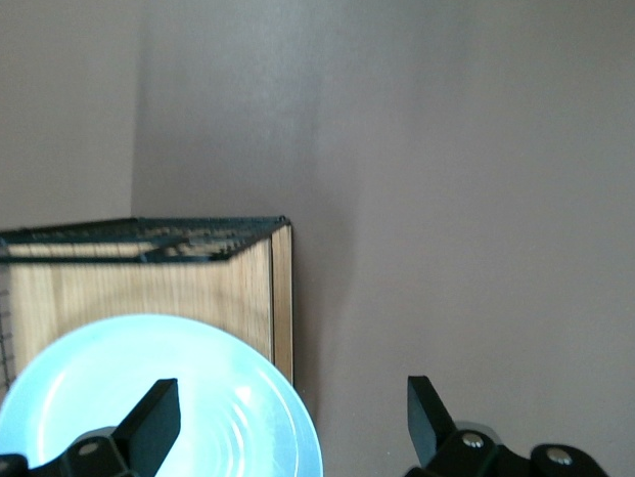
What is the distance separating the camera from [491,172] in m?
0.368

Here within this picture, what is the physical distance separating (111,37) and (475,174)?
35.7 cm

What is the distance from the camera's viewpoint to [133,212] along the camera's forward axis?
0.375 meters

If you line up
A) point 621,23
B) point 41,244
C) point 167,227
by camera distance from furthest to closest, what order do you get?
1. point 621,23
2. point 167,227
3. point 41,244

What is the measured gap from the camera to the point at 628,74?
357 millimetres

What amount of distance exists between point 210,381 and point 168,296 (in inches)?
2.13

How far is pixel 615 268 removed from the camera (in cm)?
37.7

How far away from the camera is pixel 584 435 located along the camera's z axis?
1.299 ft

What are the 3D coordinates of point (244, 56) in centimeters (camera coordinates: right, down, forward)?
(-6.6, -16.5, 35.9)

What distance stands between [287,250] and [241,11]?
219mm

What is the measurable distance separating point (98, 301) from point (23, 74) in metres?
0.280

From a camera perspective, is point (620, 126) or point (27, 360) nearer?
point (27, 360)

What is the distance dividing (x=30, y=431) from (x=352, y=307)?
258 millimetres

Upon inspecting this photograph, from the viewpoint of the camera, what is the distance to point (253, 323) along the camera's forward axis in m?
0.218

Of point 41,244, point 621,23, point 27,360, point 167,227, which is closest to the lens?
point 41,244

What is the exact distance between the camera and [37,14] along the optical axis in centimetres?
35.7

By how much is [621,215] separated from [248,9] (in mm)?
396

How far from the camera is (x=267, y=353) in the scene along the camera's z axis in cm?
22.3

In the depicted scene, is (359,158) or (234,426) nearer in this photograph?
(234,426)

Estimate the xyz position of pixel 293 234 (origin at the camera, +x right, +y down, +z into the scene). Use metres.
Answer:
(-0.022, -0.003, 0.376)

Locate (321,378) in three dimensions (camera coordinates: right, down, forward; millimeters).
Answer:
(4, 139, 392)

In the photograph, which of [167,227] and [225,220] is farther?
[225,220]

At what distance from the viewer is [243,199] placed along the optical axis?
14.68 inches
